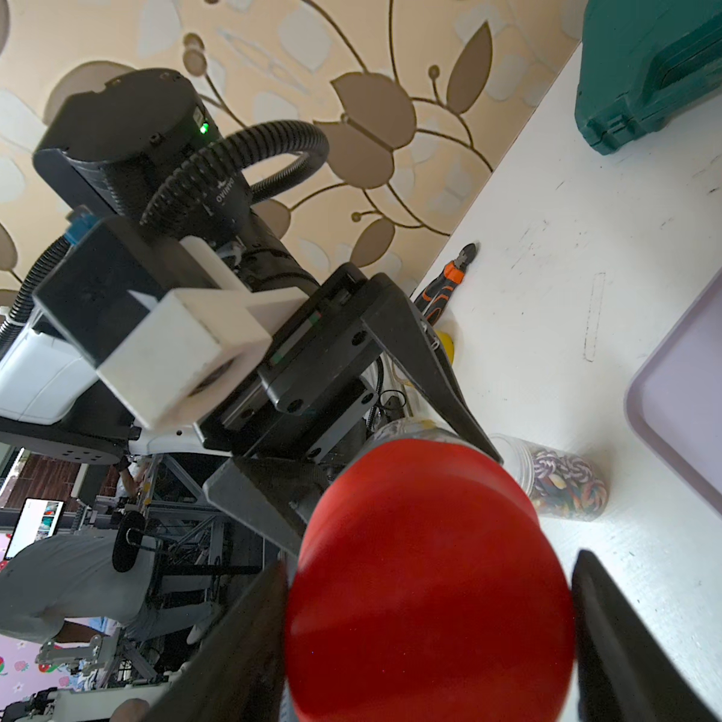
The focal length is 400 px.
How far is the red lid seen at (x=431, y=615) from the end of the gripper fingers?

9 millimetres

